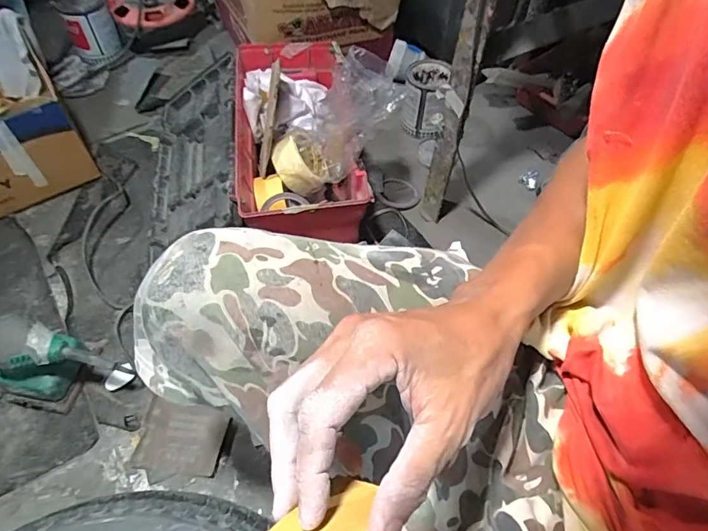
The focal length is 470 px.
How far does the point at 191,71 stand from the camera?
112.2 cm

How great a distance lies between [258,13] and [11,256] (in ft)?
2.14

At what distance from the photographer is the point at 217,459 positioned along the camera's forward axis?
66.1cm

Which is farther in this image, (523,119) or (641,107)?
(523,119)

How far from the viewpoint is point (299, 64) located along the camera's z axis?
96.6cm

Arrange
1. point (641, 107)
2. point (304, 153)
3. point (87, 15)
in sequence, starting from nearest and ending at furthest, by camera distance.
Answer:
point (641, 107) → point (304, 153) → point (87, 15)

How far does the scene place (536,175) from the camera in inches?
38.42

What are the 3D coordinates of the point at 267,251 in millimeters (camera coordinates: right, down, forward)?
(-58, -10, 318)

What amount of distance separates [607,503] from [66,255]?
34.95 inches

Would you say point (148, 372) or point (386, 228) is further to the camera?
point (386, 228)

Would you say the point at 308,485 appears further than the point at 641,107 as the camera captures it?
No

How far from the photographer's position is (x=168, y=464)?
0.65 metres

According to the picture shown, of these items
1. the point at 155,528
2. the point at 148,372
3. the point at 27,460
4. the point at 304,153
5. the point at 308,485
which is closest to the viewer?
the point at 308,485

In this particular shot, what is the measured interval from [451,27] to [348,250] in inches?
33.18

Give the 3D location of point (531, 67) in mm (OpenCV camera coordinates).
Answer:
(387, -433, 1029)

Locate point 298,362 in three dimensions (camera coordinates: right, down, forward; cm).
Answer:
(-3.6, 6.3, 30.9)

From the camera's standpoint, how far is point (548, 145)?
1.05 m

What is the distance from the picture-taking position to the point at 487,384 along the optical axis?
0.797 ft

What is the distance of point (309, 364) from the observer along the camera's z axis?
0.811 feet

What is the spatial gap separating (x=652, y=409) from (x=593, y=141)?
0.555 feet

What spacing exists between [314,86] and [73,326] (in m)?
0.62

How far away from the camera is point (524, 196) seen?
3.178 ft

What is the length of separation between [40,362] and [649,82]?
709mm
